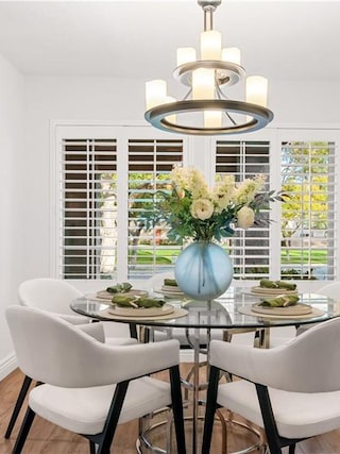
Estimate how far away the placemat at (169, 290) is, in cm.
259.0
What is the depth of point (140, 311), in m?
1.939
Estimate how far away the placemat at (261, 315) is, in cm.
195.0
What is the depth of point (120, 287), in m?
2.479
